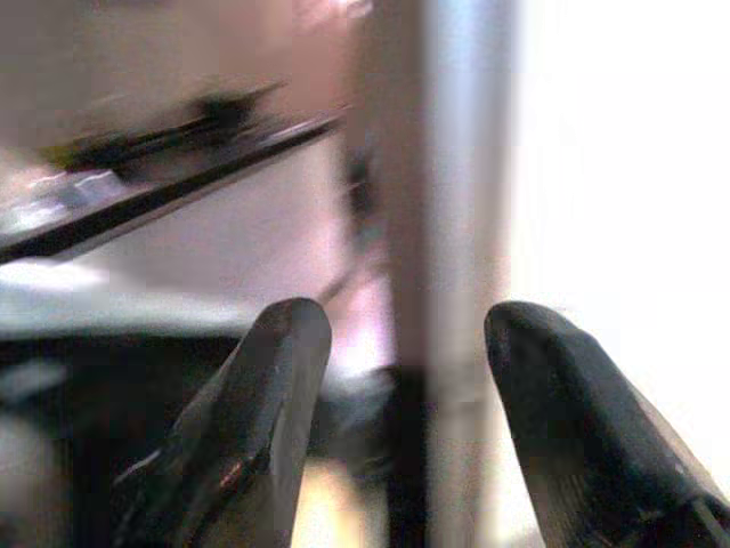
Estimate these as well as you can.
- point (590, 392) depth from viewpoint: 6.5 cm.
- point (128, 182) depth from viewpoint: 86.5 cm.
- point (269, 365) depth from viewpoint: 6.9 cm.
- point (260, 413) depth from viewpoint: 6.2 cm.
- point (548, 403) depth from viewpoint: 7.3 cm.
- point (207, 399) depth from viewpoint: 6.5 cm.
